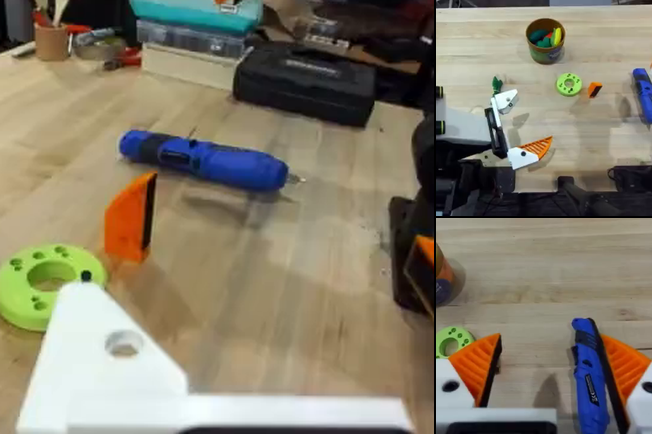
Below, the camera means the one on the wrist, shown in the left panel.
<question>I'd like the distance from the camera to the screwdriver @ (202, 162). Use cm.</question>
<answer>approximately 56.1cm</answer>
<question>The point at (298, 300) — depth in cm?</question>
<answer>approximately 43.1cm</answer>
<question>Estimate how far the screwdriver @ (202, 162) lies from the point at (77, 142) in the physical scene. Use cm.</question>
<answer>approximately 18.0cm</answer>
